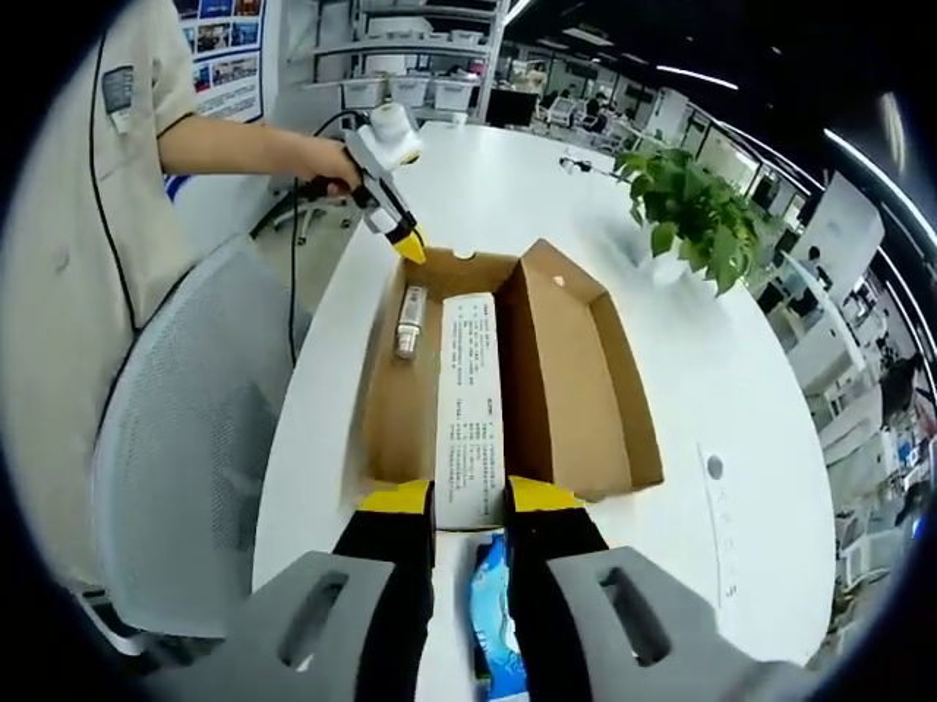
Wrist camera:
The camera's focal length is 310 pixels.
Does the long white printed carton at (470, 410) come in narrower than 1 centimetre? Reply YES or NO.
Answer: NO
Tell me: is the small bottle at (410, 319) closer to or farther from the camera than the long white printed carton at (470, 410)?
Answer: farther
